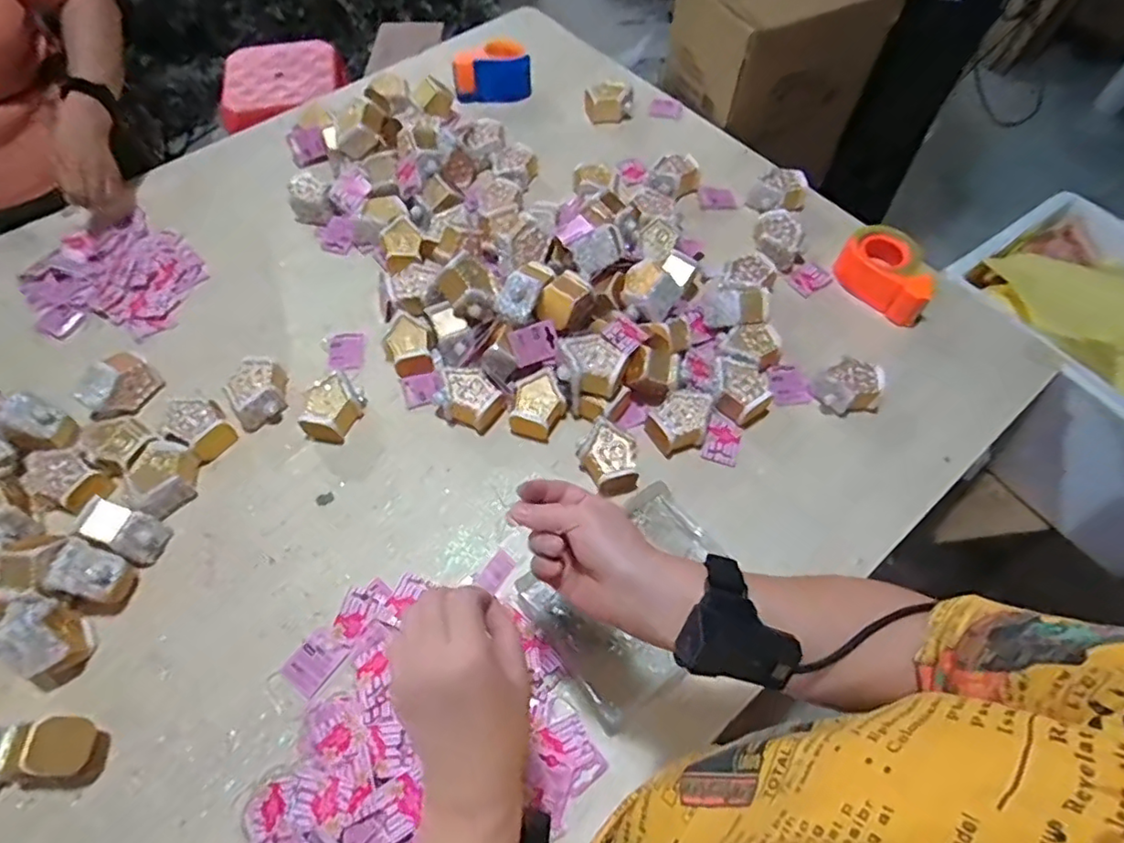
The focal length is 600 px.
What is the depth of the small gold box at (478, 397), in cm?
77.2
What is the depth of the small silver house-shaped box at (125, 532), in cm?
67.4
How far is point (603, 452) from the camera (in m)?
0.708
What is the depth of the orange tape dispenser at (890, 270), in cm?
87.4
